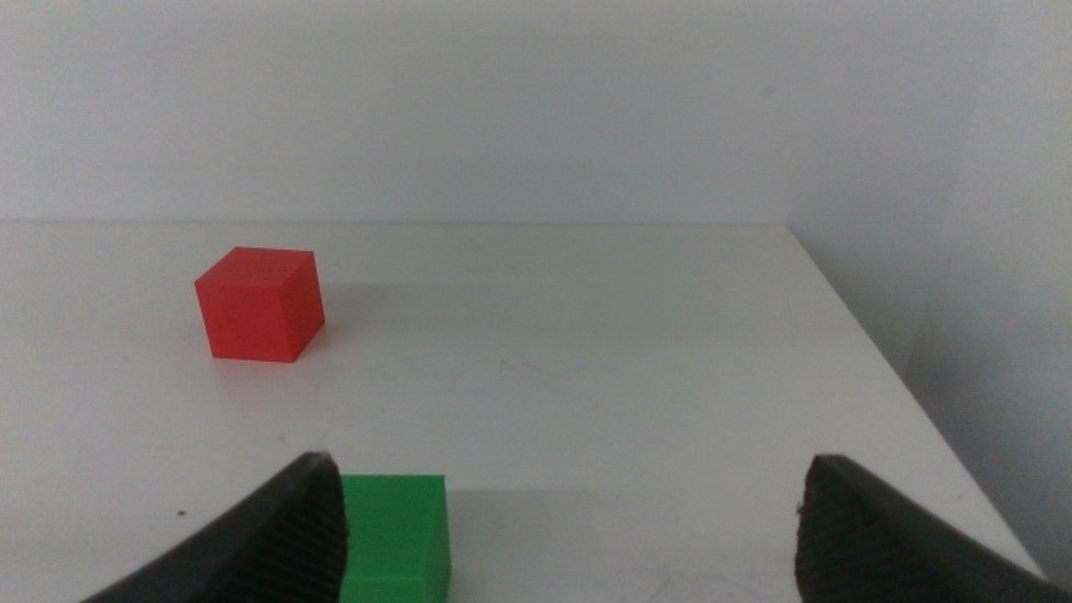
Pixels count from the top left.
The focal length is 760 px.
Q: Would you mind estimating how wide the red cube seen at <257, 302> is?
A: 73 mm
Q: Distance of the red cube seen at <257, 302> from the lens?
A: 441 mm from the camera.
Q: Work out how far the red cube seen at <257, 302> is from the green cube seen at <397, 536>.
A: That's roughly 225 mm.
